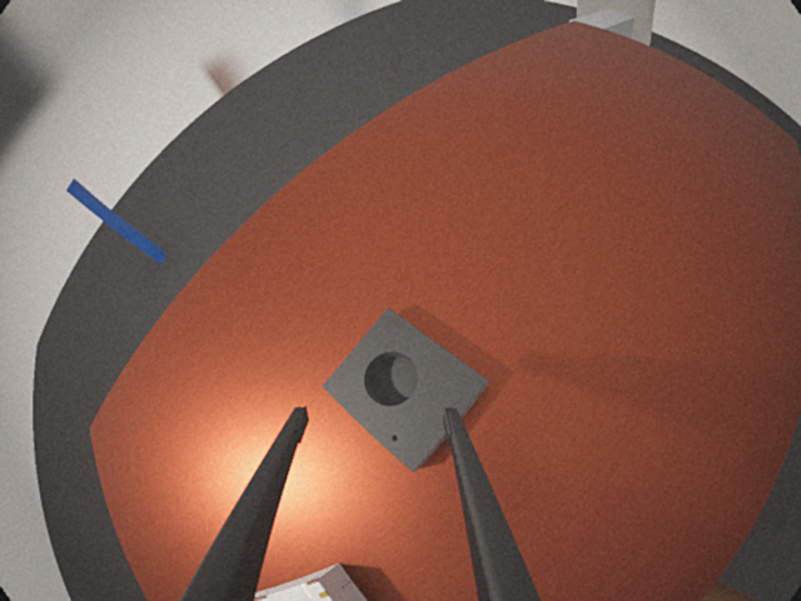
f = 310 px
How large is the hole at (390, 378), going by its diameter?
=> 39 mm
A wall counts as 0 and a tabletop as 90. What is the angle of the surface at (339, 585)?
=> 0 degrees
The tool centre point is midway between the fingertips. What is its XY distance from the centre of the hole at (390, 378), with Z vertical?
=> 33 mm
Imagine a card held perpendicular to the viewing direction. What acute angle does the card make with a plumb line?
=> 61 degrees
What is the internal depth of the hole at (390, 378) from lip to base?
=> 16 mm
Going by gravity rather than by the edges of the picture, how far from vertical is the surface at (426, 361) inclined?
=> 90 degrees
